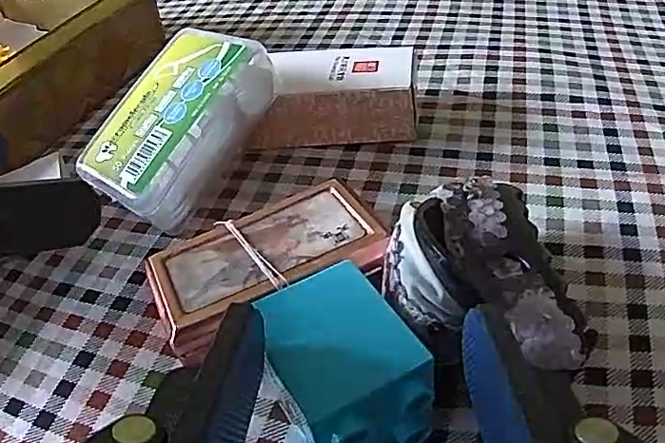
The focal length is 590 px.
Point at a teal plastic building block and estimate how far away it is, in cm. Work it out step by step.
Location: (355, 374)
Endpoints: (291, 397), (417, 339)
Apparent span = √((417 - 291)² + (397 - 339)²) = 139 px
True span ≈ 3.0 cm
Distance = focal length · true span / apparent span = 590 · 3.0 / 139 = 12.7 cm
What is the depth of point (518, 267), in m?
0.139
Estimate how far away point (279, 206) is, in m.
0.189
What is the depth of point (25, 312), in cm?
17.8
